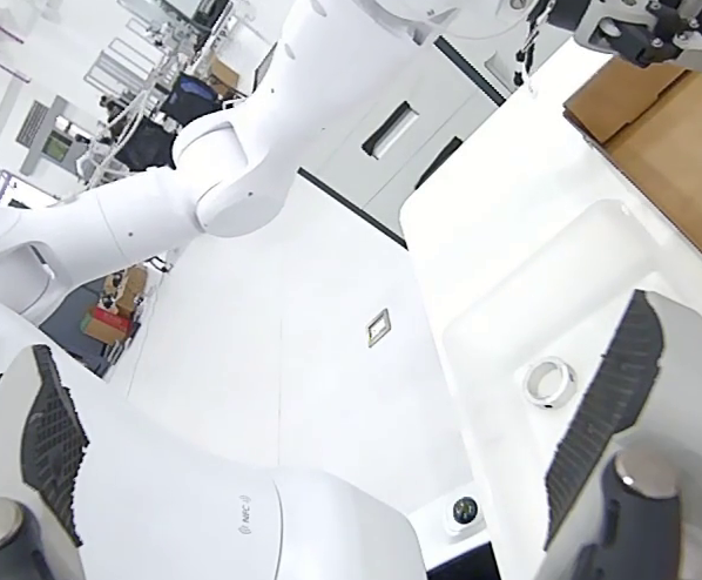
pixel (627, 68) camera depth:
59.2 cm.
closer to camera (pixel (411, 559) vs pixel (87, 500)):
Pixel (87, 500).
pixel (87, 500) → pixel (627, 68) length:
64.9 cm.
